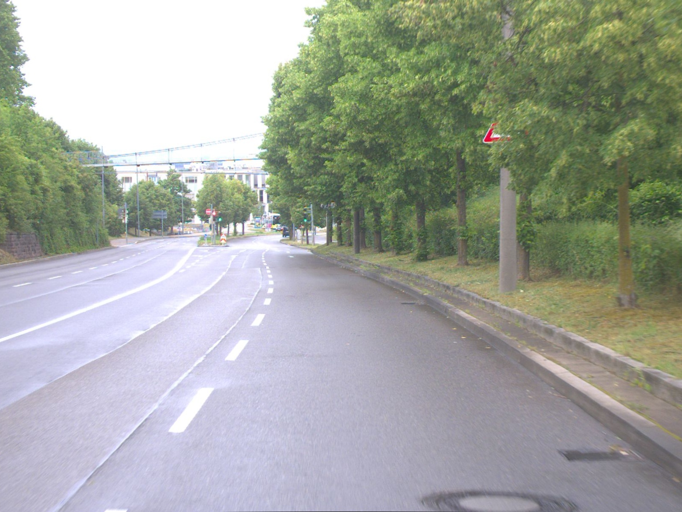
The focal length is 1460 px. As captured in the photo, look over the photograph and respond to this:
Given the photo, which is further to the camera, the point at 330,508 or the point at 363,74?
the point at 363,74

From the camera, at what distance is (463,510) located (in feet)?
26.2

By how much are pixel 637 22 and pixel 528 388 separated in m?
5.83

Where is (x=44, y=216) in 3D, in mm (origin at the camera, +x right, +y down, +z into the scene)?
(-14599, -1925, 71899)

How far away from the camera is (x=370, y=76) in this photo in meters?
36.8

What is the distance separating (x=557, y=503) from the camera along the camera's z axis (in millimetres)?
8334

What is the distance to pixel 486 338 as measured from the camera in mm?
20060

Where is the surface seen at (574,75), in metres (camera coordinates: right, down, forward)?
(2.68, -2.05, 16.72)

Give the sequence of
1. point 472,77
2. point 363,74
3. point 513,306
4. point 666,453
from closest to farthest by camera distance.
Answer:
1. point 666,453
2. point 513,306
3. point 472,77
4. point 363,74

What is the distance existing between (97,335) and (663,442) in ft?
39.5

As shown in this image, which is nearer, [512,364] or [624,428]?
[624,428]

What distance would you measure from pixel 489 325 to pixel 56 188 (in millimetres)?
56367

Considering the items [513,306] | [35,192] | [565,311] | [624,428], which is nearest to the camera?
[624,428]

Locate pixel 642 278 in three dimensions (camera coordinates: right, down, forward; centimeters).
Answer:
(440, 32, 2132)

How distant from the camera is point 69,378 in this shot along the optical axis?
48.7 feet

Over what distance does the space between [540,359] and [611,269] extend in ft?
27.1

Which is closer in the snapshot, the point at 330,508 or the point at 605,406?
the point at 330,508

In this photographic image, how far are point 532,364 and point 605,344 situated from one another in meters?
1.26

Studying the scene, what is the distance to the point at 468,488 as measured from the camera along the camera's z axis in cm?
875

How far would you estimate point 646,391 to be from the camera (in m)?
12.3

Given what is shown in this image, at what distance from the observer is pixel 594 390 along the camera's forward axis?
12.7 meters

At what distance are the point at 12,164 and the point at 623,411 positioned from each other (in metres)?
56.4

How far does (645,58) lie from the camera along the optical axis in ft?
52.2
